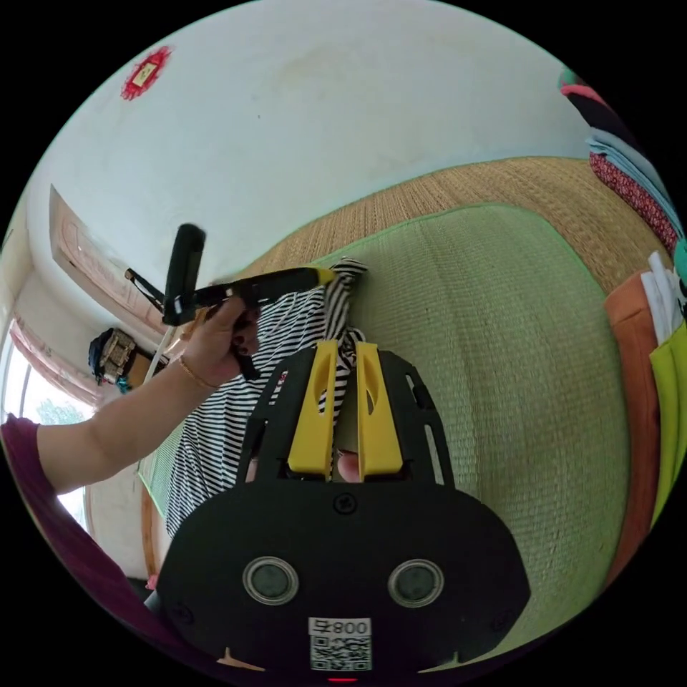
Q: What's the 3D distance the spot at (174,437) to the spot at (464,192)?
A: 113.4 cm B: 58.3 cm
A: A
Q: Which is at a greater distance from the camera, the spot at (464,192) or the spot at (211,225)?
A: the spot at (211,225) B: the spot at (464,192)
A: A
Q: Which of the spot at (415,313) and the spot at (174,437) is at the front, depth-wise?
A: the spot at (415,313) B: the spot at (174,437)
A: A
